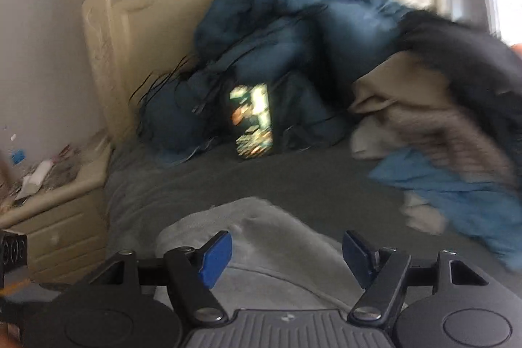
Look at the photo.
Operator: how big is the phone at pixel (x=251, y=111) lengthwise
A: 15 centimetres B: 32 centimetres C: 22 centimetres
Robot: A: 15 centimetres
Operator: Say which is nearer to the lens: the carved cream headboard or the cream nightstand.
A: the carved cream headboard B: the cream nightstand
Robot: B: the cream nightstand
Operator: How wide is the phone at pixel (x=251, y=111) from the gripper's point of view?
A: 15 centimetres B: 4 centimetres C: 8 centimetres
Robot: C: 8 centimetres
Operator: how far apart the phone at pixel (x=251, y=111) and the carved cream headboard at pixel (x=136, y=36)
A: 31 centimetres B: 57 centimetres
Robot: B: 57 centimetres
